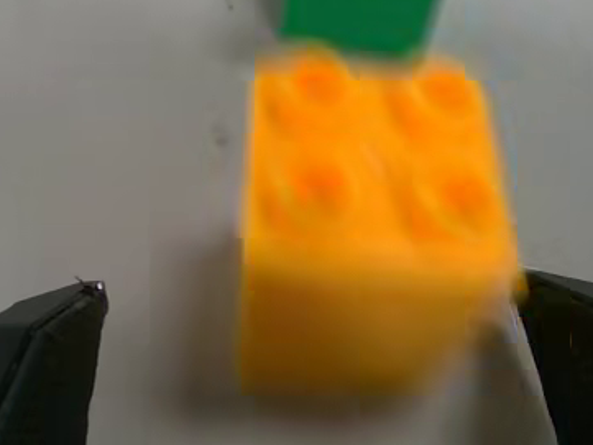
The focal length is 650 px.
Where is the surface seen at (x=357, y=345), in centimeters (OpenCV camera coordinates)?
(0.8, 1.7, 9.1)

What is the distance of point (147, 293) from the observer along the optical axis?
0.111m

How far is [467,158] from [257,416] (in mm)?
50

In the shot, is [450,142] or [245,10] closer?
[450,142]

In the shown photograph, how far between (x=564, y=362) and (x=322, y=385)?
0.034m

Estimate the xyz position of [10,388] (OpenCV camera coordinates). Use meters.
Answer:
(-0.029, 0.017, 0.063)

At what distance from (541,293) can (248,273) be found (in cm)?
4.5

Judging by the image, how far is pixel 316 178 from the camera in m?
0.086

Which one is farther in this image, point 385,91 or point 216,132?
point 216,132

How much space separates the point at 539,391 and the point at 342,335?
38 mm

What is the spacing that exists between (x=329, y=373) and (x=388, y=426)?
0.015m

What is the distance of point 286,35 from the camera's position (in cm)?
14.9

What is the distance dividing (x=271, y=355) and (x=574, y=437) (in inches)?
1.63

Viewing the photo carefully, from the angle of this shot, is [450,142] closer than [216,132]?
Yes

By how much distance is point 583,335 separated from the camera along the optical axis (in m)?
0.086

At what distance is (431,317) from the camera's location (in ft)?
0.282

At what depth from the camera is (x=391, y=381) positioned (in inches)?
3.82

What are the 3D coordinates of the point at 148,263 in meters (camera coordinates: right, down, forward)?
(-0.027, 0.007, 0.115)

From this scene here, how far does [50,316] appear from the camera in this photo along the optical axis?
0.079 meters

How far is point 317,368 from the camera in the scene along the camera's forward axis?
9.4 cm

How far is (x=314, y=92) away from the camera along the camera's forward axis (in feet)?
0.314
